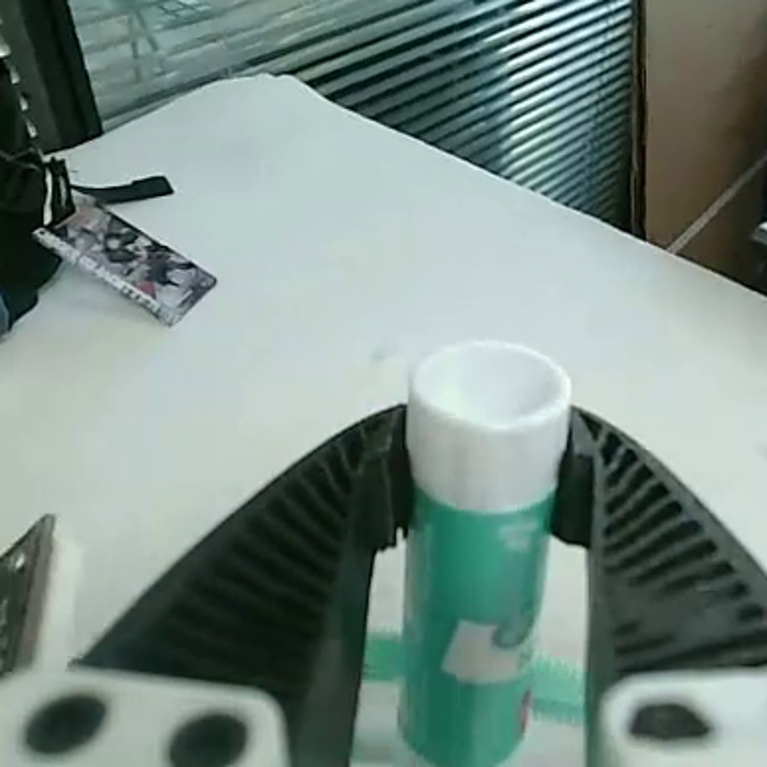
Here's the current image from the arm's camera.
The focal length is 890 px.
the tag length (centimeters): 9.7
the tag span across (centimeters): 3.9
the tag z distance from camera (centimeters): 55.6
